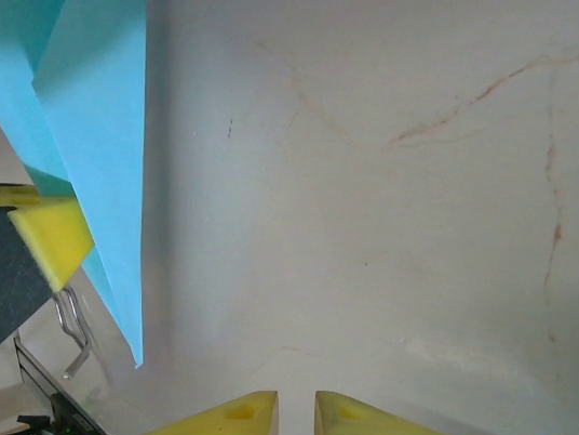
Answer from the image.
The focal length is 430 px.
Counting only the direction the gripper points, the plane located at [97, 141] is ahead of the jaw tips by 3.8 in.
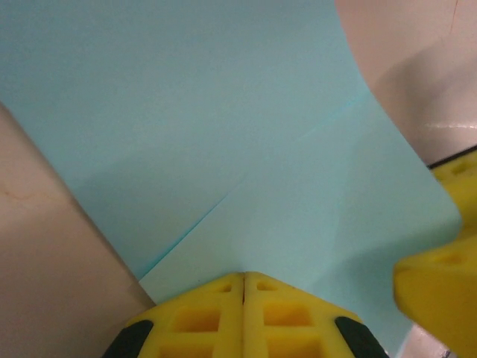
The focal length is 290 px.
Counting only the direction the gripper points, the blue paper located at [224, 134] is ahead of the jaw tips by 0.5 in.
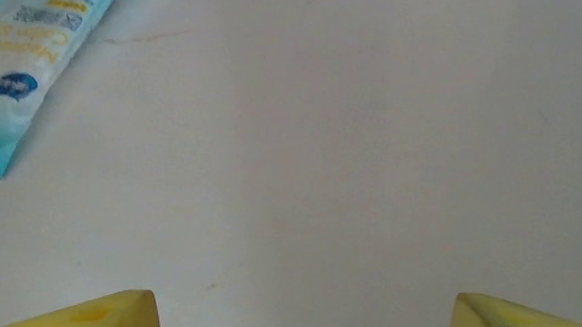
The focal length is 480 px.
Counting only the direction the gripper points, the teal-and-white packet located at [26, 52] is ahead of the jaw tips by 7.3 in.
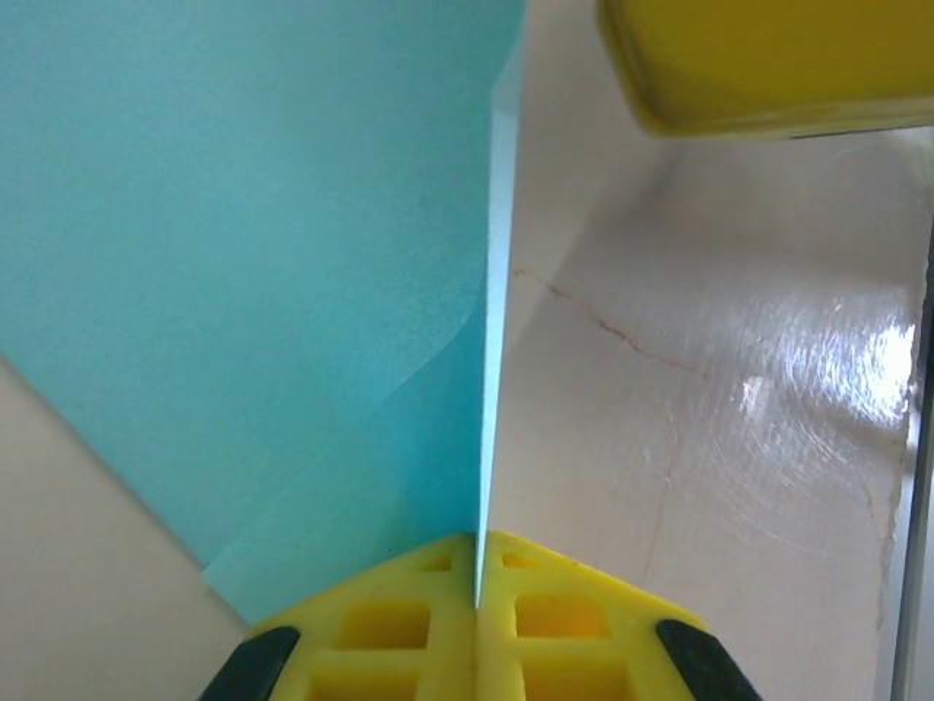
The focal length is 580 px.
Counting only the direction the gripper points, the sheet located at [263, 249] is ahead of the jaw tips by 0.9 in.
